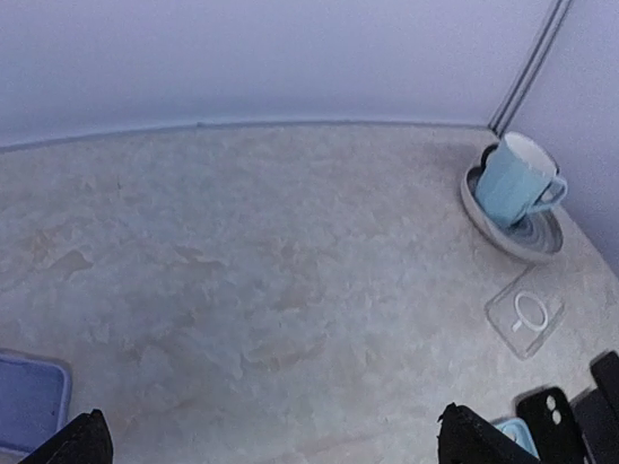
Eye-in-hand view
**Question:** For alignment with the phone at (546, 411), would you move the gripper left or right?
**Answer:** That's right.

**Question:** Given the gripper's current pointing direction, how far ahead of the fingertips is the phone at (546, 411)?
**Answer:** That'd be 0.137 meters.

